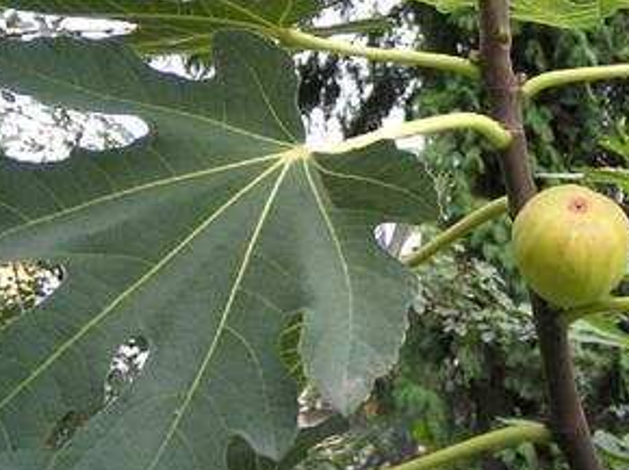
Prompt: Can you tell me whether the unripe fig located at (571, 245) or pixel (276, 22) is closer to the camera?
[A] pixel (276, 22)
[B] the unripe fig located at (571, 245)
Response: [B]

Prompt: Report the depth value at pixel (324, 258).
[A] 104.0 inches
[B] 25.0 inches
[C] 51.0 inches
Response: [B]

Prompt: From where this photo was taken, how far away is pixel (98, 254)?
[A] 25.0 inches
[B] 7.2 inches
[C] 13.5 inches
Response: [A]

Prompt: Depth estimate for pixel (150, 263), please.
[A] 14.8 inches
[B] 43.3 inches
[C] 73.9 inches
[D] 25.3 inches
Response: [D]

Prompt: How far is pixel (324, 258) from the unripe fig located at (571, 245)?
[A] 4.8 inches
[B] 3.3 inches
Response: [B]

